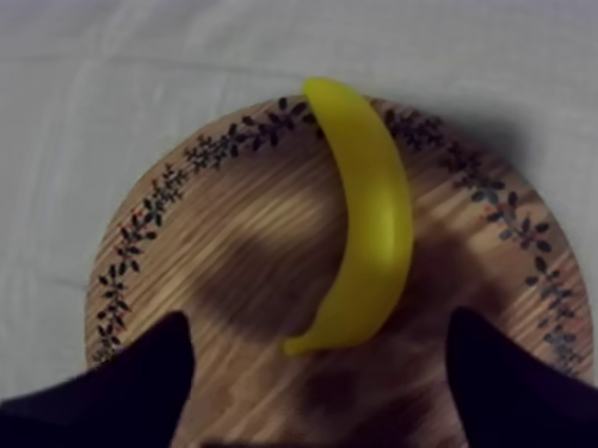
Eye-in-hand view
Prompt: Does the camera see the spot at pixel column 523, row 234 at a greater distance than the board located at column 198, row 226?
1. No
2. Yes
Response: 1

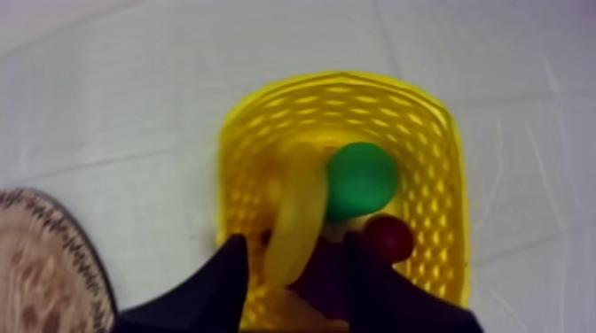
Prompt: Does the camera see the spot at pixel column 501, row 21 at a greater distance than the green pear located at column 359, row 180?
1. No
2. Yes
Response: 2

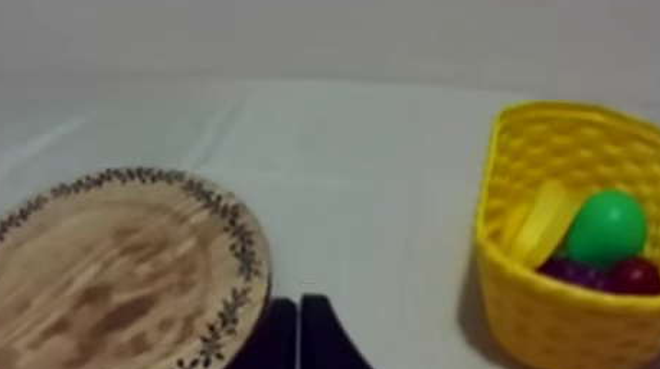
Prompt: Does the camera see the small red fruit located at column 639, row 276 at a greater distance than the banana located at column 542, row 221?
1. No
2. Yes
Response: 1

